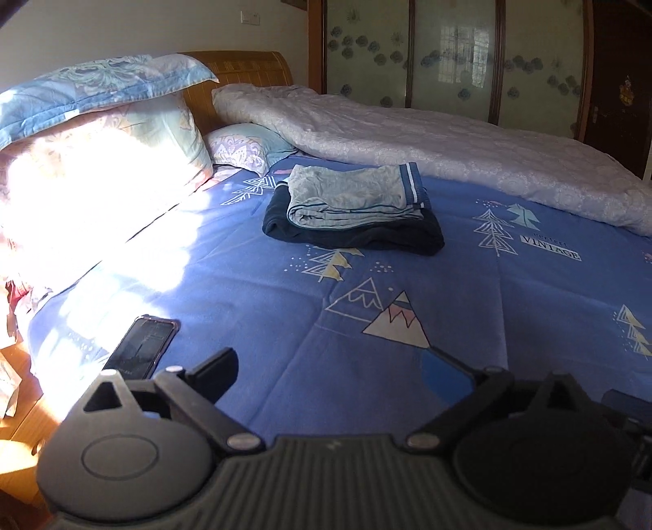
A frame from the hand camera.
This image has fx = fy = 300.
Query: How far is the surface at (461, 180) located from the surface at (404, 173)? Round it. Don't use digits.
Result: thirty-five centimetres
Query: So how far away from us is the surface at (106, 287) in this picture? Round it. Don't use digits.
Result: forty-three centimetres
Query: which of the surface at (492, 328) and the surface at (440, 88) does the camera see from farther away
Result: the surface at (440, 88)
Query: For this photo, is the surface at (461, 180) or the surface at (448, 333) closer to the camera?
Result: the surface at (448, 333)
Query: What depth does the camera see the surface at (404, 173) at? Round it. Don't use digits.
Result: fifty-four centimetres
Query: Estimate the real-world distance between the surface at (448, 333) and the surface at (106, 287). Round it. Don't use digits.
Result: fifty-six centimetres
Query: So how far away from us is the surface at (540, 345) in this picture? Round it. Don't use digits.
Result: thirty-five centimetres
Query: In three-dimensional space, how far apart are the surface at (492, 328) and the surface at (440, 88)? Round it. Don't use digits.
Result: two hundred three centimetres
